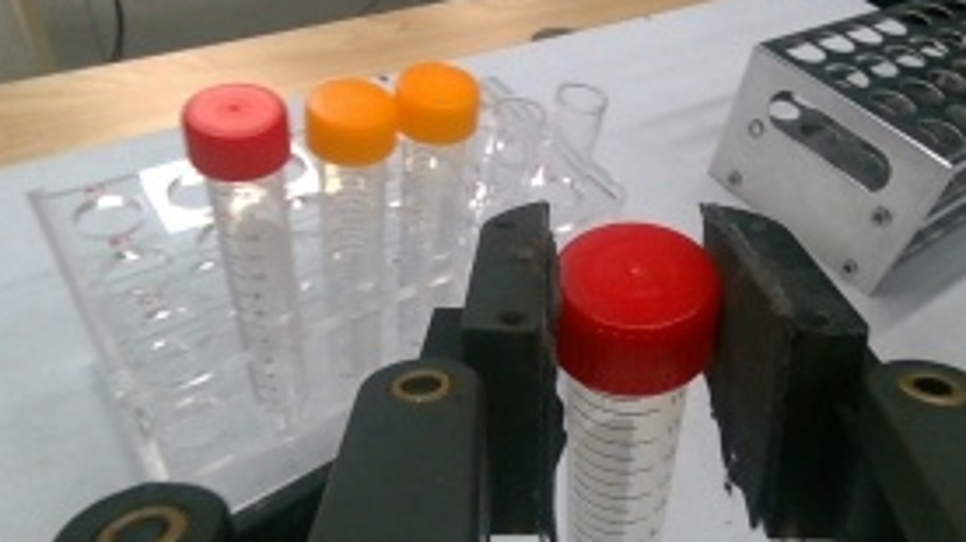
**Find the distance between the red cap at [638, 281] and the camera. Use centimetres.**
10.1

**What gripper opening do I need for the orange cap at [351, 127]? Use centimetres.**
2.0

